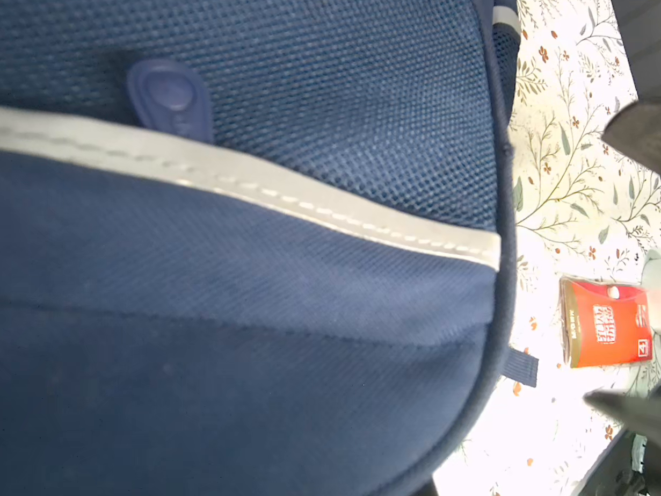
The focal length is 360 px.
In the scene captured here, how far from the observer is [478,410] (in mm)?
73

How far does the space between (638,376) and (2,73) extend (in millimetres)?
521

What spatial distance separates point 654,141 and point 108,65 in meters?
0.14

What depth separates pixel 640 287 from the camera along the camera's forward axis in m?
0.38

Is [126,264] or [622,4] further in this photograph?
[622,4]

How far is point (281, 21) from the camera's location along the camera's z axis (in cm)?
7.8

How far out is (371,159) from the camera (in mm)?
77

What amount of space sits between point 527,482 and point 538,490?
0.02 metres

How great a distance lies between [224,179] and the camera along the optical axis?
65 mm

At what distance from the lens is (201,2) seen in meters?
0.07

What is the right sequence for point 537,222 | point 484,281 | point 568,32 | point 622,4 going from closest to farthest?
point 484,281, point 537,222, point 568,32, point 622,4

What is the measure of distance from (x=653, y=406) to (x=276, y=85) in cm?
10.7

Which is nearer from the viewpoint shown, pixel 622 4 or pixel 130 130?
pixel 130 130

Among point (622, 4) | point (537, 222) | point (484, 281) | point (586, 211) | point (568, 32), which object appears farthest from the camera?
point (622, 4)

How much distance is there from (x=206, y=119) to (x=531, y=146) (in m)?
0.35

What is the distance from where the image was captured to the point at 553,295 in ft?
1.03

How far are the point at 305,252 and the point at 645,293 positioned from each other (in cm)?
49.1

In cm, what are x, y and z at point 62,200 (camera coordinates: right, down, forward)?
(-3.7, -0.6, 5.8)

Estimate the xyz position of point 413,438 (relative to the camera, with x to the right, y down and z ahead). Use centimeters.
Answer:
(1.6, 3.4, 6.6)

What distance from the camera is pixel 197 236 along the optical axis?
0.204 ft

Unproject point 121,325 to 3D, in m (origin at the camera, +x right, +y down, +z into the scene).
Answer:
(-0.030, 0.011, 0.059)

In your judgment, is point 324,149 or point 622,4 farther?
point 622,4

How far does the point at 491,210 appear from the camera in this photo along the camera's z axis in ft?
0.28
